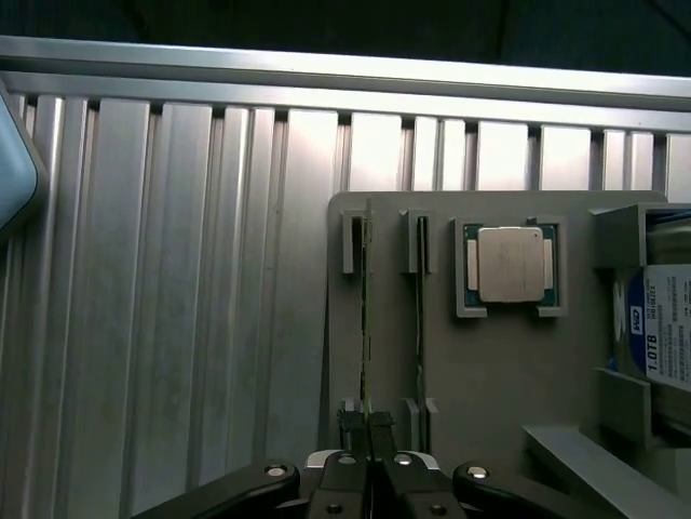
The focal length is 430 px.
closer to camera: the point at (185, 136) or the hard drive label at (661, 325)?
hard drive label at (661, 325)
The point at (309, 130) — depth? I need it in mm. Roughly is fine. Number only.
266
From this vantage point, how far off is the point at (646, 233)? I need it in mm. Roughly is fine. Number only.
221
